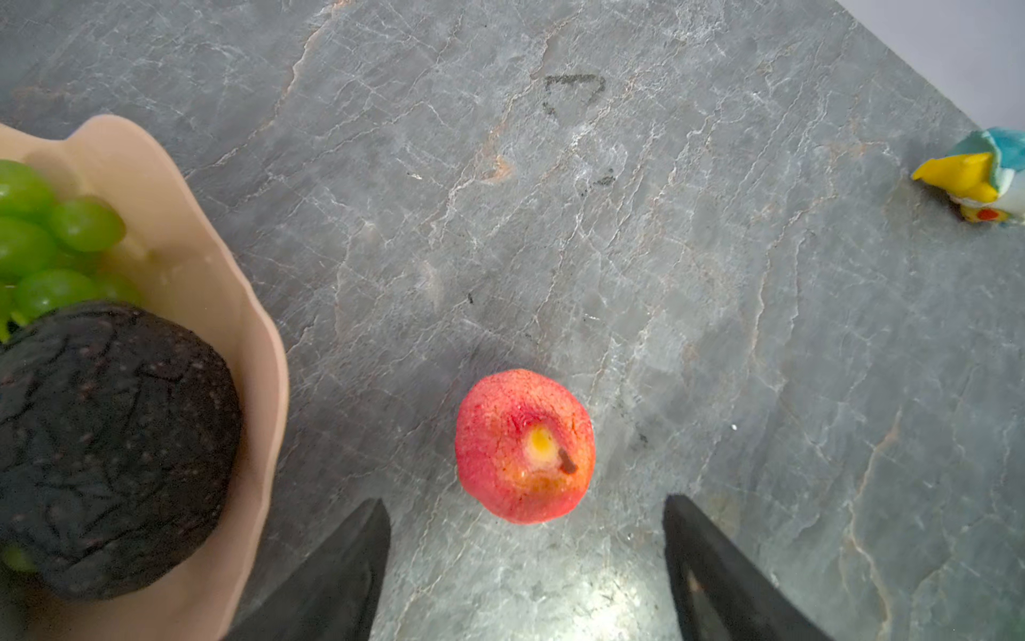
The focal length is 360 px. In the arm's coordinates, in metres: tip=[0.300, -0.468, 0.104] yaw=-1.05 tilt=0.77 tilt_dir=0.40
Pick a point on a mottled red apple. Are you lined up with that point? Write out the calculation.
Mottled red apple: pixel (525, 435)
Where the gripper would land if it went straight down: (501, 500)
Gap right in the picture ≈ 0.008 m
Gap up in the picture ≈ 0.021 m
Picture right, in the arm's axes = (cos(yaw), sin(yaw)) = (cos(-1.05), sin(-1.05)) = (0.498, -0.867)
Picture up, in the arm's axes = (-sin(yaw), cos(yaw)) = (0.867, 0.498)
Move = gap right × picture right + gap up × picture up = 0.008 × (0.498, -0.867) + 0.021 × (0.867, 0.498) = (0.022, 0.004) m
Goal = tip + move = (0.300, -0.468) + (0.022, 0.004) = (0.322, -0.464) m
Length of the move = √(0.022² + 0.004²) = 0.022 m
Lined up (within 0.02 m)? 0.022 ≥ 0.02, so no
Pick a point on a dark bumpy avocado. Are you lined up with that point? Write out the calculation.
Dark bumpy avocado: pixel (119, 399)
Where the gripper would land if it went straight down: (501, 500)
Gap right in the picture ≈ -0.105 m
Gap up in the picture ≈ 0.030 m
Picture right, in the arm's axes = (cos(yaw), sin(yaw)) = (cos(-1.05), sin(-1.05)) = (0.498, -0.867)
Picture up, in the arm's axes = (-sin(yaw), cos(yaw)) = (0.867, 0.498)
Move = gap right × picture right + gap up × picture up = -0.105 × (0.498, -0.867) + 0.030 × (0.867, 0.498) = (-0.026, 0.106) m
Goal = tip + move = (0.300, -0.468) + (-0.026, 0.106) = (0.274, -0.362) m
Length of the move = √((-0.026)² + 0.106²) = 0.109 m
Lined up (within 0.02 m)? 0.109 ≥ 0.02, so no
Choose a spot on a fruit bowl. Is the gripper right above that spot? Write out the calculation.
Fruit bowl: pixel (112, 163)
Where the gripper would land if it went straight down: (501, 500)
Gap right in the picture ≈ -0.145 m
Gap up in the picture ≈ 0.111 m
Picture right, in the arm's axes = (cos(yaw), sin(yaw)) = (cos(-1.05), sin(-1.05)) = (0.498, -0.867)
Picture up, in the arm's axes = (-sin(yaw), cos(yaw)) = (0.867, 0.498)
Move = gap right × picture right + gap up × picture up = -0.145 × (0.498, -0.867) + 0.111 × (0.867, 0.498) = (0.024, 0.181) m
Goal = tip + move = (0.300, -0.468) + (0.024, 0.181) = (0.324, -0.287) m
Length of the move = √(0.024² + 0.181²) = 0.183 m
Lined up (within 0.02 m)? 0.183 ≥ 0.02, so no
